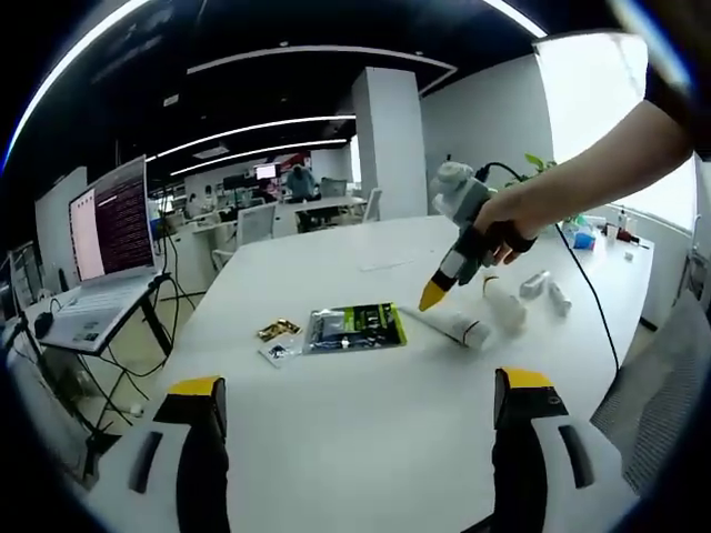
The photo places the surface at x=552, y=211 at a depth of 7 inches.
The photo places the surface at x=463, y=133 at a depth of 114 inches.
The photo places the surface at x=432, y=426 at a depth of 8 inches.
The photo places the surface at x=291, y=398 at a depth of 10 inches.
The photo places the surface at x=278, y=234 at a depth of 90 inches.
The photo places the surface at x=552, y=181 at a depth of 7 inches.
The photo places the surface at x=309, y=414 at a depth of 9 inches.
As the crow flies, the surface at x=278, y=234 to the surface at x=463, y=133 is 118 inches.
